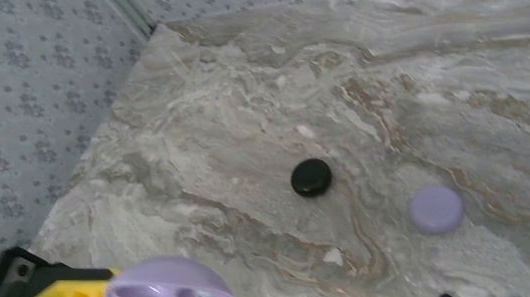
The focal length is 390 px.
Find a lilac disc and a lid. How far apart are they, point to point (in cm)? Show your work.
Lilac disc: pixel (436, 212), depth ≈ 37.2 cm
Lid: pixel (177, 284), depth ≈ 13.6 cm
Difference in the image plane ≈ 19.8 cm
Depth difference = 37.2 − 13.6 = 23.6 cm
Distance = √(difference in the image plane² + depth difference²) = √(19.8² + 23.6²) = 30.8 cm
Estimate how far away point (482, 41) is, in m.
0.459
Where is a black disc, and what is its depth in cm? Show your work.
Location: (312, 174)
Edges: (291, 177), (330, 177)
Apparent size = 330 − 291 = 39 px
Actual size ≈ 4.6 cm
Depth = focal length × actual size / apparent size = 390 × 4.6 / 39 = 46.0 cm
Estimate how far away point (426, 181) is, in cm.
41.0
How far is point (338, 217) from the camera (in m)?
0.435
